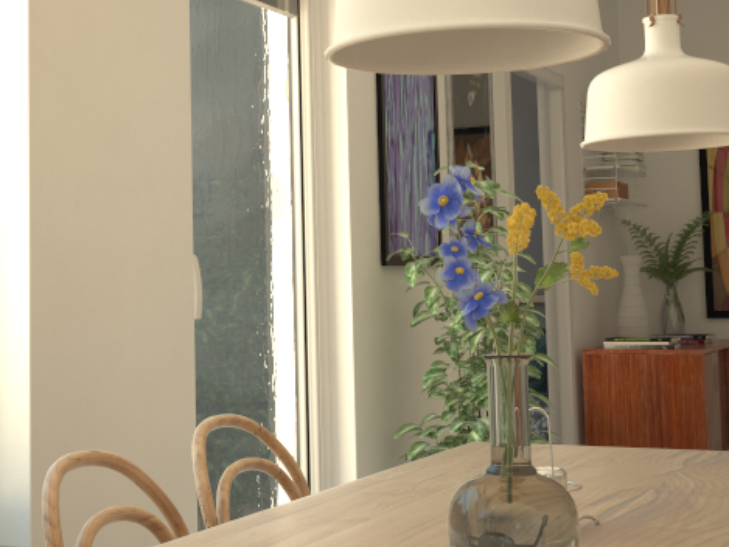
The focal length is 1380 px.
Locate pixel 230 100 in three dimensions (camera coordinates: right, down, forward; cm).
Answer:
(-37, -48, 381)

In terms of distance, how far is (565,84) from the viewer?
6.76 meters

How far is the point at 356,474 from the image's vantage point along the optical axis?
427 centimetres

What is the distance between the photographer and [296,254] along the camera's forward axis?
4.18 m

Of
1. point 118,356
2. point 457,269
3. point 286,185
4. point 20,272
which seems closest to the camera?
point 457,269

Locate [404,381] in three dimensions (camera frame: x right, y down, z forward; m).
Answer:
(0.13, 0.36, 4.66)

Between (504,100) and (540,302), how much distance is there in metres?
2.42

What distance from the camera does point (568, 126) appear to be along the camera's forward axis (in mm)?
6787

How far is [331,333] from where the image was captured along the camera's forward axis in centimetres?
430

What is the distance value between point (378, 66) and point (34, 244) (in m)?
1.69

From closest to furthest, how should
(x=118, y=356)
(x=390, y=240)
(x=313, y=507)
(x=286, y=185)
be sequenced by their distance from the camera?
(x=313, y=507) < (x=118, y=356) < (x=286, y=185) < (x=390, y=240)

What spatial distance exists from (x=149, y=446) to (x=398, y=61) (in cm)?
209

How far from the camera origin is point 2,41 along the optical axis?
2.77 metres

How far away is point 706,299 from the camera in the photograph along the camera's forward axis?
773 cm

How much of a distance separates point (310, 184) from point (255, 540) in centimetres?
275

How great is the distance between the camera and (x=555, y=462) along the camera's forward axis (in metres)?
2.21

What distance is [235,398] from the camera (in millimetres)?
3800

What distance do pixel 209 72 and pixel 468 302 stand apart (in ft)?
8.22

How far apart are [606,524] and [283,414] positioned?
8.18ft

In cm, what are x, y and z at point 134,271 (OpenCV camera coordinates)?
(-52, 0, 311)

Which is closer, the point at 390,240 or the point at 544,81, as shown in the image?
the point at 390,240

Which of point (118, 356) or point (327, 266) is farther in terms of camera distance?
point (327, 266)

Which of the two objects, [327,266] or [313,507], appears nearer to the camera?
[313,507]
